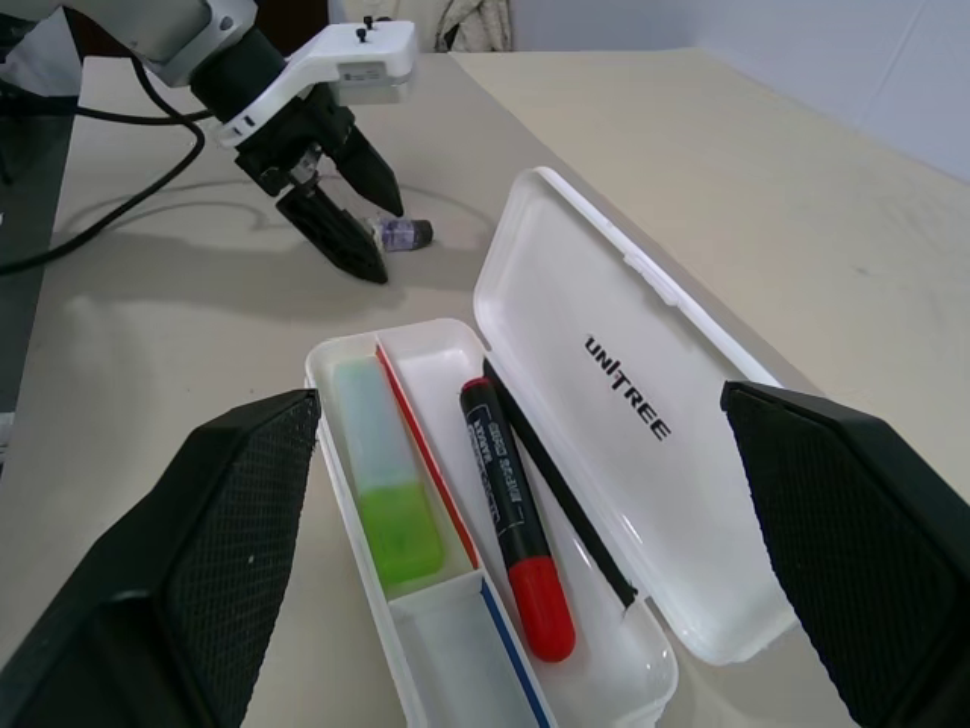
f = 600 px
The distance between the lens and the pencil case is 249 millimetres.
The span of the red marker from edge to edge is 17 millimetres.
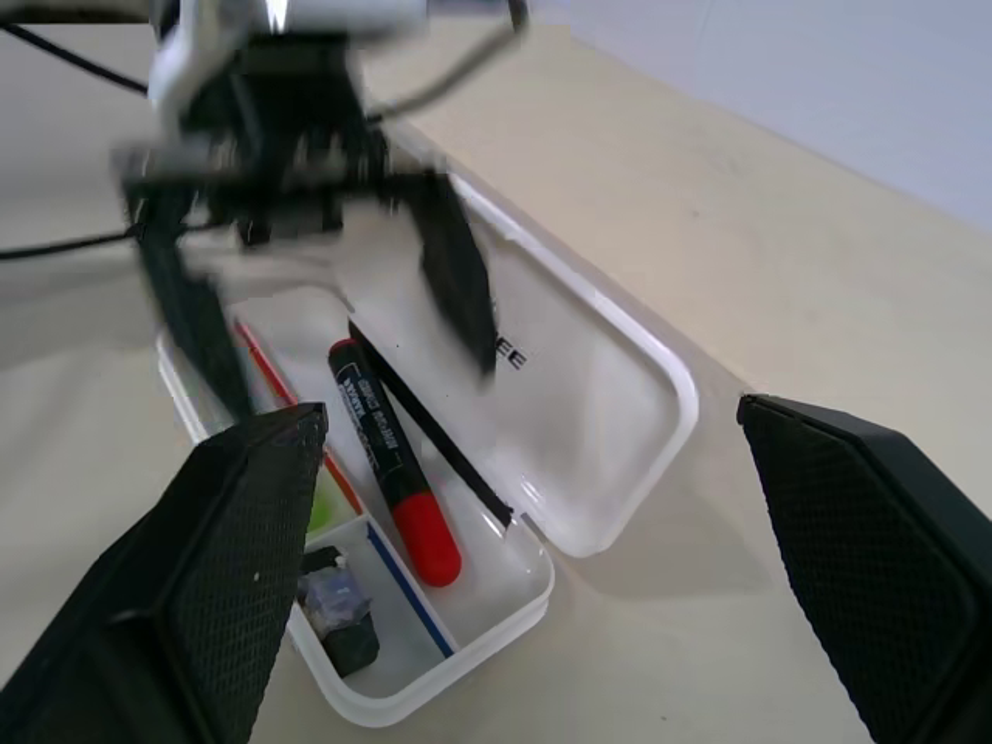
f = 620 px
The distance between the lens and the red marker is 249 millimetres.
